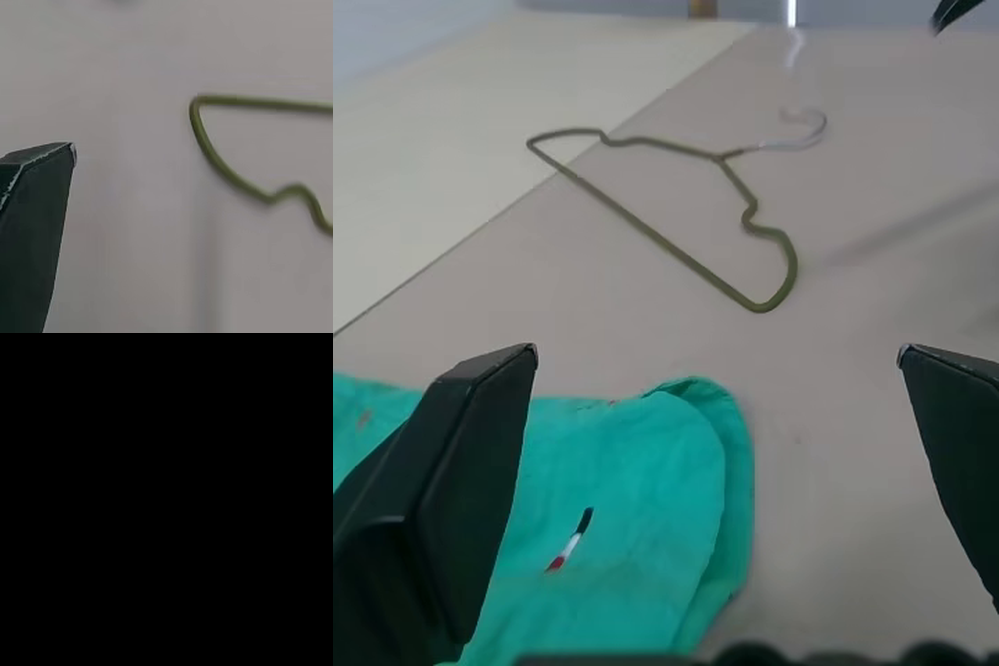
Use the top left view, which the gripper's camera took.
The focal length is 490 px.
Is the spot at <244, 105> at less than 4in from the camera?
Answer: No
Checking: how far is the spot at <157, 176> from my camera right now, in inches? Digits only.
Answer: 8
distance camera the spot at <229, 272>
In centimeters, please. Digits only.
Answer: 20
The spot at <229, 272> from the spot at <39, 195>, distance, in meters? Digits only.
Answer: 0.13
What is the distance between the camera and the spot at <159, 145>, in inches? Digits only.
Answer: 8
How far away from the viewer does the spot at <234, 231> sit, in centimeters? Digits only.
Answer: 21
